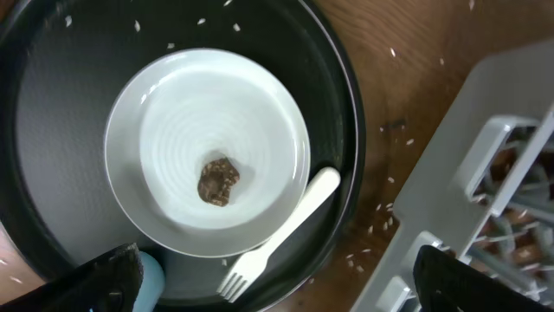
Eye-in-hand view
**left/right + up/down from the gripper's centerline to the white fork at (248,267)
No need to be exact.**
left: 3 centimetres / down: 14 centimetres

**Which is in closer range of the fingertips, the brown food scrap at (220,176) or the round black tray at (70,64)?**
the brown food scrap

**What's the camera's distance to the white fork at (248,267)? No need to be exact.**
roughly 27 centimetres

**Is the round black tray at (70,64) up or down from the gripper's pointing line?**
up

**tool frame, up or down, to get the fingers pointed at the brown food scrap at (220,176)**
down

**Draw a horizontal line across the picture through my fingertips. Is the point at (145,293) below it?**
yes

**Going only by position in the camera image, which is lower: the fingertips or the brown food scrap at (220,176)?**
the fingertips

